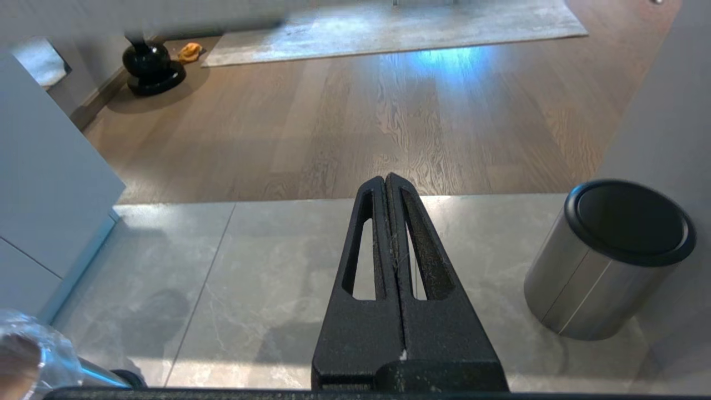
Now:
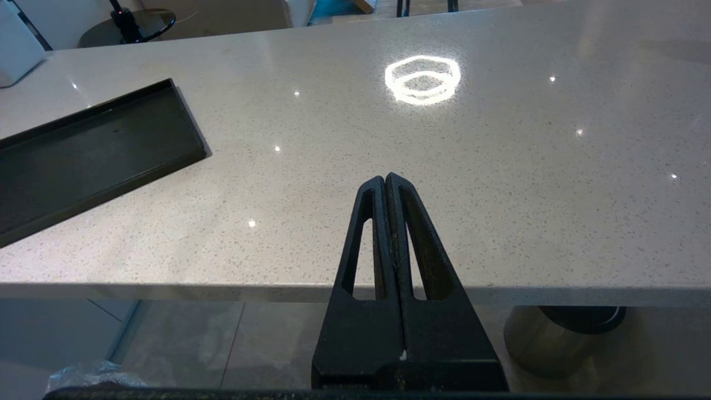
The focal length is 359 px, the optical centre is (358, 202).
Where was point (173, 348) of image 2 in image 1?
[125, 310]
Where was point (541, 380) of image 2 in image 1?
[573, 342]
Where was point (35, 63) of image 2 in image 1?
out of view
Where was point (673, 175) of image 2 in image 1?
out of view
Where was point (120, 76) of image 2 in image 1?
out of view
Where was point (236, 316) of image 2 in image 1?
[203, 275]
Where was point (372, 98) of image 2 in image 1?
out of view
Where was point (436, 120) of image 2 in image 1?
out of view
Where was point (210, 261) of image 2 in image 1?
out of view
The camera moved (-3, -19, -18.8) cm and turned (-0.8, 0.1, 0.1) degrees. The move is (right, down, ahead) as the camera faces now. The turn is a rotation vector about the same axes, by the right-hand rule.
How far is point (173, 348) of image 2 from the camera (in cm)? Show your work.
Match in image 1: (125, 310)
Lens distortion: small
Corrected for the turn = (125, 310) rotated by (0.8, -0.1, -0.1) degrees = (125, 305)
Parallax in x = 125 - 173 = -48 px
Pixels from centre = 125 - 358 = -233 px
Depth = (focal length * move right - pixels from centre * move ahead) / parallax = (359 * (-3) - (-233) * (-18.8)) / (-48) = (-1077 - 4380.4) / (-48) = -5457.4 / (-48) = 113.7 cm
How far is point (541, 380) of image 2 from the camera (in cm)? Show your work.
Match in image 1: (573, 342)
Lens distortion: small
Corrected for the turn = (573, 342) rotated by (0.8, -0.1, -0.1) degrees = (571, 336)
Parallax in y = 336 - 380 = -44 px
Pixels from centre = 336 - 202 = 134 px
Depth = (focal length * move down - pixels from centre * move ahead) / parallax = (359 * (-19) - 134 * (-18.8)) / (-44) = (-6821 - (-2519.2)) / (-44) = -4301.8 / (-44) = 97.8 cm
